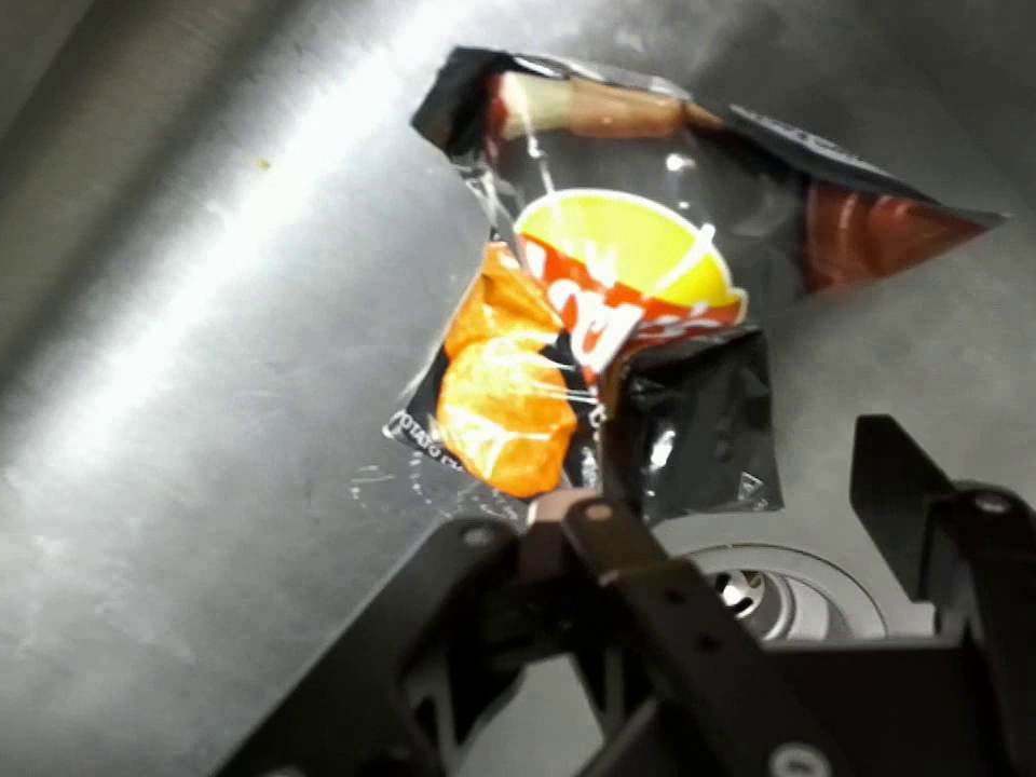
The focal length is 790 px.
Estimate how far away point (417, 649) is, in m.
0.094
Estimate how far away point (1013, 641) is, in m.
0.083
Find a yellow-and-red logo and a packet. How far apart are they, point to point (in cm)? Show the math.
Yellow-and-red logo: at (626, 262), depth ≈ 15.5 cm
Packet: at (684, 214), depth ≈ 15.4 cm
Offset in the image plane ≈ 1.5 cm
Depth offset = 15.5 − 15.4 = 0.1 cm
Straight-line distance = √(offset in the image plane² + depth offset²) = √(1.5² + 0.1²) = 1.5 cm
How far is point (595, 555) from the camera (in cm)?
10.8
